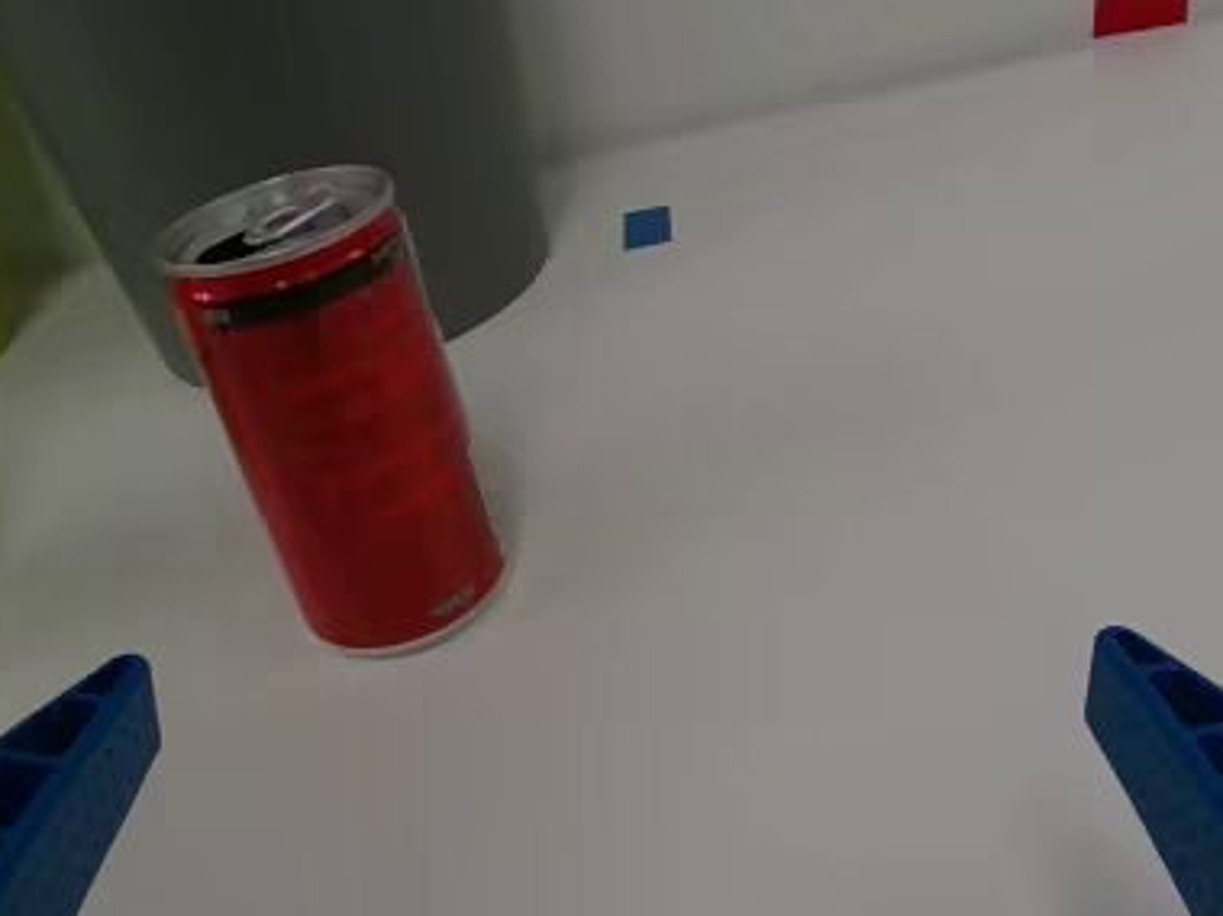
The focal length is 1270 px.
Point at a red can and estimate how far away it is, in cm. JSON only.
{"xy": [321, 343], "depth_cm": 26.2}
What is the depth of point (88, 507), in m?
0.396
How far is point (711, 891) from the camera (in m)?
0.223
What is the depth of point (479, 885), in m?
0.234
